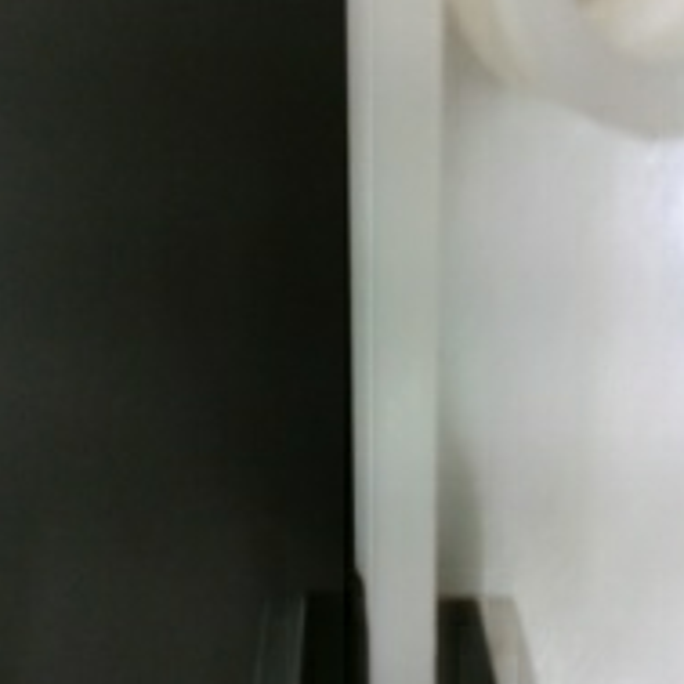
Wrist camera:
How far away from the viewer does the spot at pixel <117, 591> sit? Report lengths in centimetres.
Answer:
10.7
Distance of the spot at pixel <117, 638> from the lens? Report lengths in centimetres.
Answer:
10.8
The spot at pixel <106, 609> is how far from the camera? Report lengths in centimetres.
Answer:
10.7
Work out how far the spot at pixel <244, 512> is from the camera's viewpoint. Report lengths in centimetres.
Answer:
10.5
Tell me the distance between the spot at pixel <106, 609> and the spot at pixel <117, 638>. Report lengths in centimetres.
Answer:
0.4
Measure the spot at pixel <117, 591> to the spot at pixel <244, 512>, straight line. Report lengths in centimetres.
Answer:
2.5
